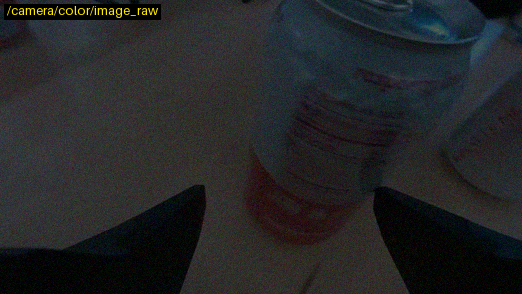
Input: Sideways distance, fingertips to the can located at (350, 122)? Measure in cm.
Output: 1.6 cm to the right, approximately.
